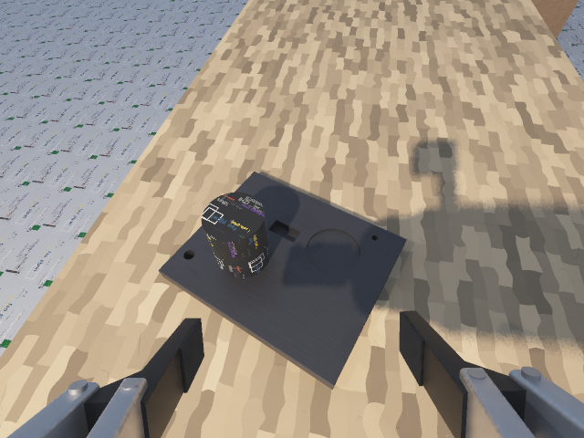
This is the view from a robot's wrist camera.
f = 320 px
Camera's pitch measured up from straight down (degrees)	37
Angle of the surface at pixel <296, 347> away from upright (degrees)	90
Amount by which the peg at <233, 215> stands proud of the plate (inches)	2
